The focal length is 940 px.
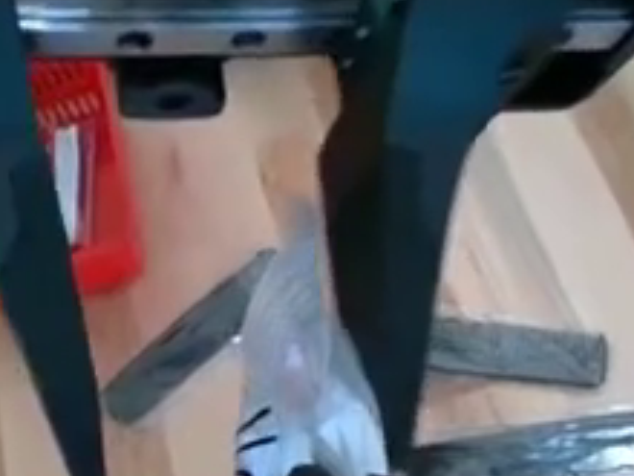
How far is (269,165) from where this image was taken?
558 millimetres

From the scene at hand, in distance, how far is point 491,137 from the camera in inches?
21.42

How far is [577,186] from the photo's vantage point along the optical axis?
0.518m

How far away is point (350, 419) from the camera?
11.5 cm

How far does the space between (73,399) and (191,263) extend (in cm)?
40.2

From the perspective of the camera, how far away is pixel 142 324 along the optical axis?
0.516m

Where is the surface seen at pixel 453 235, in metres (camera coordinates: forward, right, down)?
(0.514, 0.073, 0.000)

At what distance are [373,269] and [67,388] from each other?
5.2cm

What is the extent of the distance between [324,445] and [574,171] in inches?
17.30

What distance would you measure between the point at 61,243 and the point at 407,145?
5.6 cm

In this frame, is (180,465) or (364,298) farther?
(180,465)

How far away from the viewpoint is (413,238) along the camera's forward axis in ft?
0.491

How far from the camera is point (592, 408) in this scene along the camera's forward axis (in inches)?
17.84

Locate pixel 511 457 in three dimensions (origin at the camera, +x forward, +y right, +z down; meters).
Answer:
(0.447, 0.093, 0.106)

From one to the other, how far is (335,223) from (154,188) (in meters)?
0.406

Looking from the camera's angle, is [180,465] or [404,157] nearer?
[404,157]

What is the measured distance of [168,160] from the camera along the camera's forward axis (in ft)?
1.879

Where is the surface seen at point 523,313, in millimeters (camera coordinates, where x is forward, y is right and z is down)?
(485, 104, 39)

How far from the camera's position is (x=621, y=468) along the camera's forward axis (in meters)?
0.436
